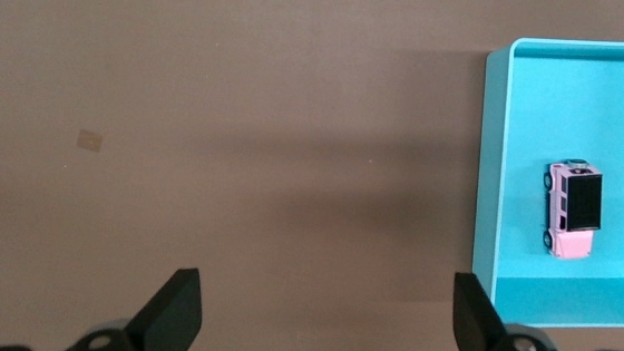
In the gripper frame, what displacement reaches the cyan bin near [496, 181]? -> 16.6cm to the right / 3.7cm down / 31.1cm forward
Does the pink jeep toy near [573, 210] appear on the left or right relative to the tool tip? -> right
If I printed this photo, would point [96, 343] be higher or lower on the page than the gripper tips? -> lower
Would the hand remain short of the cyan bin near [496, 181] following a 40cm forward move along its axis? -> nope
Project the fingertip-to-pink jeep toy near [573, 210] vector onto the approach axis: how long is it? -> around 34.6cm
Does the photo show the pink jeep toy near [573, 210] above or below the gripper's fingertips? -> above
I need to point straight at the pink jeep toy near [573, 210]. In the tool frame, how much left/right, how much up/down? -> 27.3cm to the right / 8.2cm down
